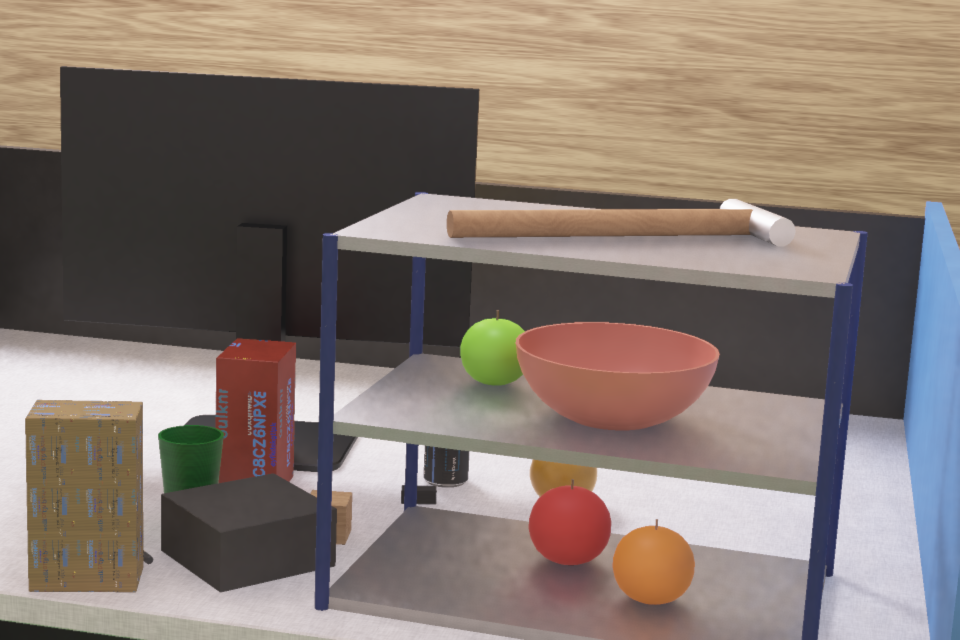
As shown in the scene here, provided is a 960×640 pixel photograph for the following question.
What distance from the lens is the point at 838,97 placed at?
12.241ft

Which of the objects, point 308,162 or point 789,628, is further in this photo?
point 308,162

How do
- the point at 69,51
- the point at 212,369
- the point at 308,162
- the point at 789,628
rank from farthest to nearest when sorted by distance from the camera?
the point at 69,51
the point at 212,369
the point at 308,162
the point at 789,628

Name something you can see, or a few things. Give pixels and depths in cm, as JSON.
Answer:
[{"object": "hammer", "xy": [623, 223], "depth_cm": 150.3}, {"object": "bowl", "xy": [614, 389], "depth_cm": 145.1}]

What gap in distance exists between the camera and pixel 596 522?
5.299ft

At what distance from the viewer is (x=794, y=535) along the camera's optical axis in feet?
5.88

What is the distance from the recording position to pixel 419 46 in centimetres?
395.6

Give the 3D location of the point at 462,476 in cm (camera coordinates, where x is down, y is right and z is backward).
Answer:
(18.3, -2.0, -189.8)

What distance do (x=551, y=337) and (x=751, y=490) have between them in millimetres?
454

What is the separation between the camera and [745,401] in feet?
5.34

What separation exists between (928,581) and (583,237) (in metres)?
0.50

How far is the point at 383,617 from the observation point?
153.1cm

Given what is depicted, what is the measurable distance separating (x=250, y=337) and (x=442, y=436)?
0.54 m

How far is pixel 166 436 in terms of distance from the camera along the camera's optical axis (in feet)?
5.65

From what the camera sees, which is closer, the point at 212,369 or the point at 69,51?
the point at 212,369

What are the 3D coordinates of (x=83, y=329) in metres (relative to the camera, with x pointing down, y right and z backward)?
(0.015, -0.609, -2.500)

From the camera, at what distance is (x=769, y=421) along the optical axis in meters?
1.56

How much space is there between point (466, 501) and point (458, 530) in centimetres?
12.7
